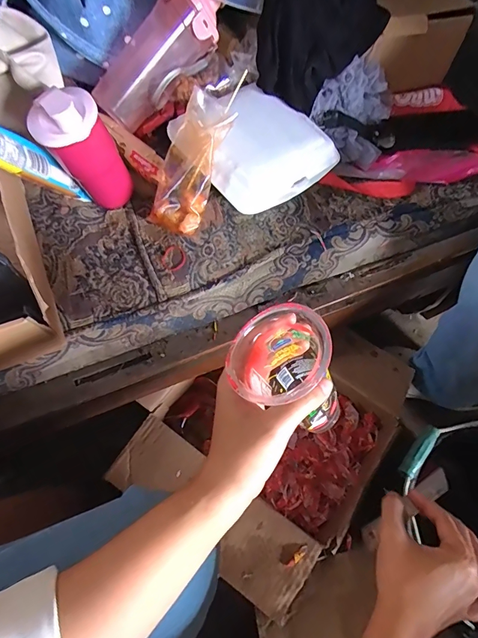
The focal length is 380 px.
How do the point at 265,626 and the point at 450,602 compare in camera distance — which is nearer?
the point at 450,602

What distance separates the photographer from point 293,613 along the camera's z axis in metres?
0.553

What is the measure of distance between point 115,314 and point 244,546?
0.388 meters

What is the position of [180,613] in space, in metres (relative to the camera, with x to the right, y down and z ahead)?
(-0.044, 0.221, 0.281)

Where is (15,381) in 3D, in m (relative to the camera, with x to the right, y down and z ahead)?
(-0.266, 0.075, 0.447)

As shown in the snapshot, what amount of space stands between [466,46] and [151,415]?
1.142 meters

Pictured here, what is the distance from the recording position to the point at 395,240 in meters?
0.532

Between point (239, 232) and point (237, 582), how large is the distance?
0.499 metres

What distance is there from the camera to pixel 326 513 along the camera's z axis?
608 millimetres

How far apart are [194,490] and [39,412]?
0.962 feet

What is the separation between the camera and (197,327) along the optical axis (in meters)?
0.497

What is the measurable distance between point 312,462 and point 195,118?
0.527 meters

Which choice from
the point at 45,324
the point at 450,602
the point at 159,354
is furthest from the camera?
the point at 159,354

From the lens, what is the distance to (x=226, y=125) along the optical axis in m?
0.440

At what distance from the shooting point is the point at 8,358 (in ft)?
1.318

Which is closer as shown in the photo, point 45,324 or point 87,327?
point 45,324

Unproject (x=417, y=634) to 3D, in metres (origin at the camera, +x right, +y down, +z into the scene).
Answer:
(0.127, 0.224, 0.267)

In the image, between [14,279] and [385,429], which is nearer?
[14,279]

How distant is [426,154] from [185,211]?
1.156ft

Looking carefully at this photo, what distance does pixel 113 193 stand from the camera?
49.6 cm

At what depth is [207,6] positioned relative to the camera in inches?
19.38

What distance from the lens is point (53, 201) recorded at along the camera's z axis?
509mm

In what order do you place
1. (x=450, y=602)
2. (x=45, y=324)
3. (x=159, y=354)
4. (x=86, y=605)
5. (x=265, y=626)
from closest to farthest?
1. (x=86, y=605)
2. (x=450, y=602)
3. (x=45, y=324)
4. (x=159, y=354)
5. (x=265, y=626)
